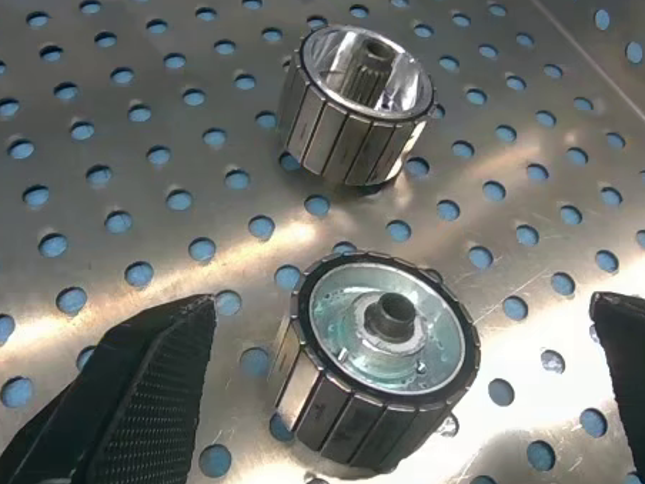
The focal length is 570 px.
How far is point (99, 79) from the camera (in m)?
0.189
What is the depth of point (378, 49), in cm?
17.9
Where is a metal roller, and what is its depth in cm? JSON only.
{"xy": [327, 124], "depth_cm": 16.0}
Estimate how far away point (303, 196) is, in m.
0.179
